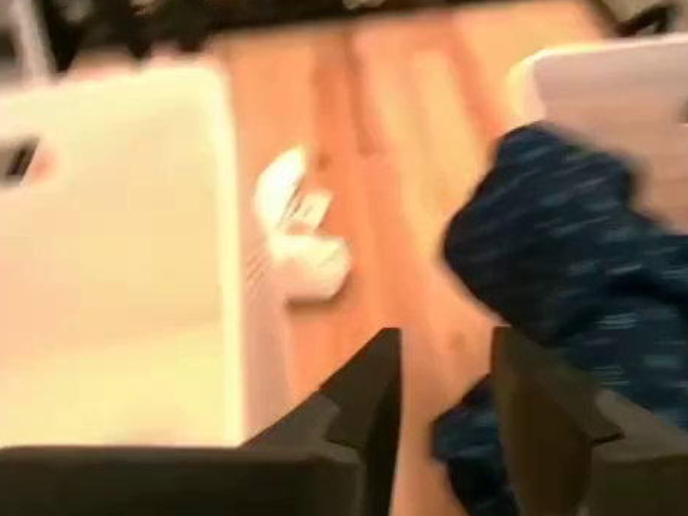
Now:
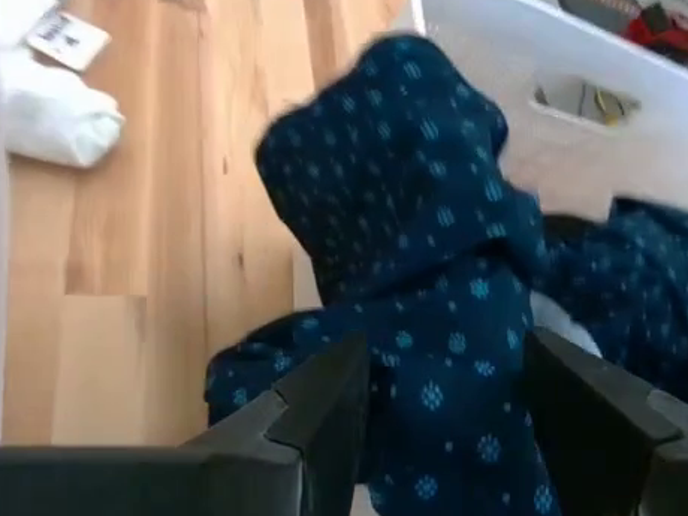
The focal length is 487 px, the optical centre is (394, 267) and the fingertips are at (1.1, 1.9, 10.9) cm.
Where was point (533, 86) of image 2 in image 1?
[682, 108]
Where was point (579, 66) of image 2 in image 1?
out of view
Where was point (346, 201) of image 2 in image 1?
[509, 273]
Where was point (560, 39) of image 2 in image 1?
out of view
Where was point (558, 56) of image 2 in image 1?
out of view
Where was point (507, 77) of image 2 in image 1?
[655, 111]
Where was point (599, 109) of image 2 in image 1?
out of view
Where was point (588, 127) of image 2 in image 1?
out of view
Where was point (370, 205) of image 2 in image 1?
[528, 272]
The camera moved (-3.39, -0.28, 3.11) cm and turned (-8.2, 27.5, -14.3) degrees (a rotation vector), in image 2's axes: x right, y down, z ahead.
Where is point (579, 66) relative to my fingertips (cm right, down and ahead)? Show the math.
In image 1: out of view, so can't triangulate
Depth by eye ≈ 26.8 cm
Right of the camera ≈ 10.3 cm
Down from the camera ≈ -11.2 cm
Offset = (right, down, depth) − fingertips = (10.3, -11.2, 26.8) − (1.1, 1.9, 10.9) = (9.2, -13.1, 15.9) cm
Between the fingers? no
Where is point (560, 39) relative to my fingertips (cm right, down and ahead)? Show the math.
In image 1: out of view, so can't triangulate
Depth by eye ≈ 25.2 cm
Right of the camera ≈ 8.7 cm
Down from the camera ≈ -11.9 cm
Offset = (right, down, depth) − fingertips = (8.7, -11.9, 25.2) − (1.1, 1.9, 10.9) = (7.6, -13.8, 14.3) cm
Between the fingers? no
